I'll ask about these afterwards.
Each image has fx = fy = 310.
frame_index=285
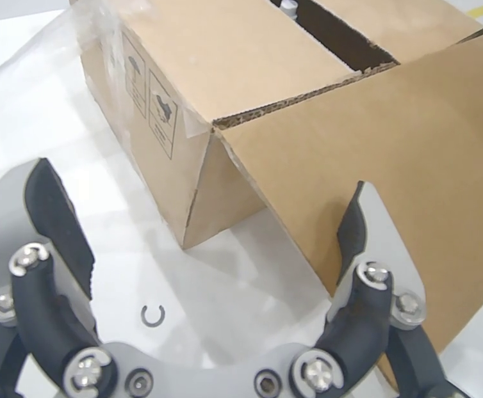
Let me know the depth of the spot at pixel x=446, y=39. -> 0.251 m
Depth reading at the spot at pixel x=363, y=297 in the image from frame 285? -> 0.086 m
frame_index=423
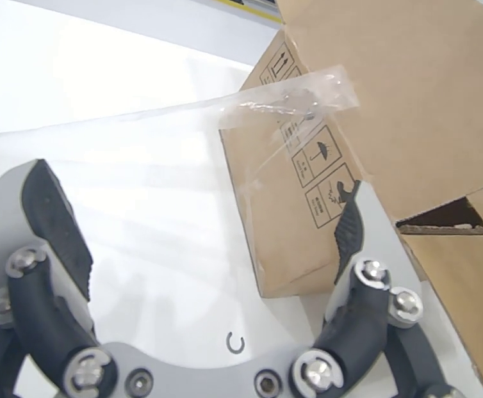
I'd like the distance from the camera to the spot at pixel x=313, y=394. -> 0.059 m
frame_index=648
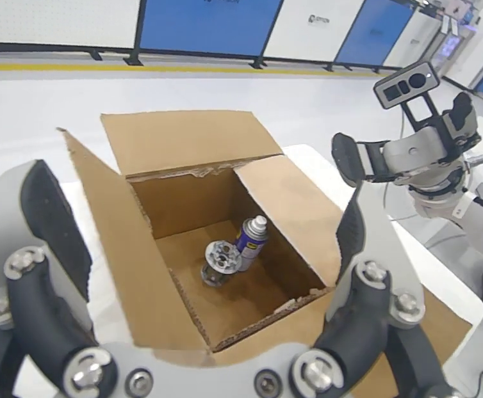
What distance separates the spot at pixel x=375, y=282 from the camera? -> 0.088 m
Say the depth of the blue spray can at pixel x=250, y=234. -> 0.478 m
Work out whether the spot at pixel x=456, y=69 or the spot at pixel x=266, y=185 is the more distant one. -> the spot at pixel x=456, y=69
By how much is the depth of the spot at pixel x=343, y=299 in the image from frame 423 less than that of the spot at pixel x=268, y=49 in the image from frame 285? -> 0.096 m
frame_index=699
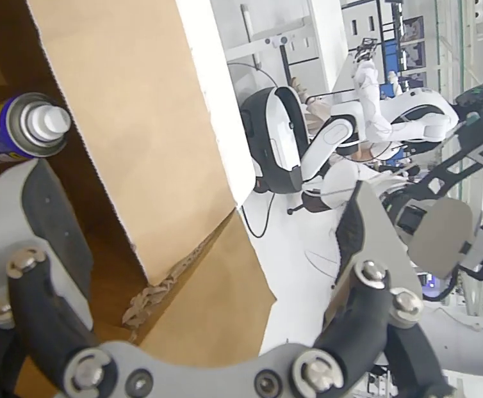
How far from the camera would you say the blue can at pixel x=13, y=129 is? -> 0.172 m
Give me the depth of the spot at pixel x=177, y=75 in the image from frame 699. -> 0.232 m
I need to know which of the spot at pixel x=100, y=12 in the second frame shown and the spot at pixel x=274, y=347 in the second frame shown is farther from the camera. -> the spot at pixel x=100, y=12 in the second frame shown
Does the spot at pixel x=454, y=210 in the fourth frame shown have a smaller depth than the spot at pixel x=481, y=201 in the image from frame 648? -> yes
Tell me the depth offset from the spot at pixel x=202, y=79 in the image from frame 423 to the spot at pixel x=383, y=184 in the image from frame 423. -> -0.242 m
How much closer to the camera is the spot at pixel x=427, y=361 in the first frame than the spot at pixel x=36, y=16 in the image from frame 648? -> 1.643 m
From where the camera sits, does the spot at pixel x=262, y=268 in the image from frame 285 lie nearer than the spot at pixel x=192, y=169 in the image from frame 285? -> no
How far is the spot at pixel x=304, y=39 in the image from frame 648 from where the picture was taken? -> 3.338 m
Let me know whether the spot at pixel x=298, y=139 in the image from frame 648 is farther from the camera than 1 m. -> yes
